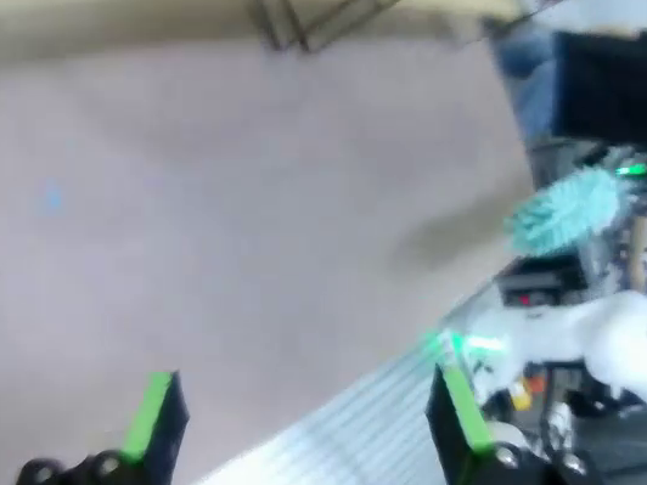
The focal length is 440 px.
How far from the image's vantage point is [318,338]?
0.496 m

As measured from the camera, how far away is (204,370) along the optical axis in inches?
15.87

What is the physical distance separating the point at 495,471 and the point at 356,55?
2.009ft

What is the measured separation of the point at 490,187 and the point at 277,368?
56.1cm

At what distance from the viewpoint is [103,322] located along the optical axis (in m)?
0.348

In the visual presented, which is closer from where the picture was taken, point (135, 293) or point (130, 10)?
point (135, 293)

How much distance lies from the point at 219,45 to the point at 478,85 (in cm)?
58.5

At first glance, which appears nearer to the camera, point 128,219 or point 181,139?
point 128,219

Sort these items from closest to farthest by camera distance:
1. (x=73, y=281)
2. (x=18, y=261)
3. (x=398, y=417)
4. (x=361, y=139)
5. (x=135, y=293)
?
(x=18, y=261)
(x=73, y=281)
(x=135, y=293)
(x=361, y=139)
(x=398, y=417)

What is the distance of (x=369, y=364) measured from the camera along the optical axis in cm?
54.3

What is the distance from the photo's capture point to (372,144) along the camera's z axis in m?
0.597

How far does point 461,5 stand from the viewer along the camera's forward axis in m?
0.531

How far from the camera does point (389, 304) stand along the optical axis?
22.78 inches

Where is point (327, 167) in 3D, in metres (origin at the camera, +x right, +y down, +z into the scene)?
(0.006, -0.093, 0.539)

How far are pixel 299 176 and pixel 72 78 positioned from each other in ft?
0.899

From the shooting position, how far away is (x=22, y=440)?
0.281m

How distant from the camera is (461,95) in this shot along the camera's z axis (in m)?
0.783

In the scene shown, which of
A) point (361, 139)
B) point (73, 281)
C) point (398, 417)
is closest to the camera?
point (73, 281)

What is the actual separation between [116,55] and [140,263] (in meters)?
0.215

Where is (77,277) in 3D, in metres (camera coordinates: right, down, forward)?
(-0.211, 0.029, 0.338)

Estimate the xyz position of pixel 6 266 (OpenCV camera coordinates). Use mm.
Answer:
(-261, 18, 299)

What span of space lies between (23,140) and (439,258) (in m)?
0.571

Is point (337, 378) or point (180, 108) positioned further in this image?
point (337, 378)
